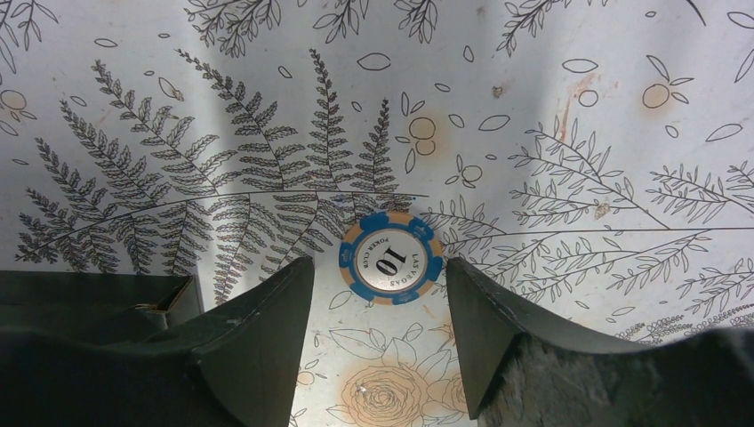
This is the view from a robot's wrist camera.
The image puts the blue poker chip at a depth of 0.15 metres.
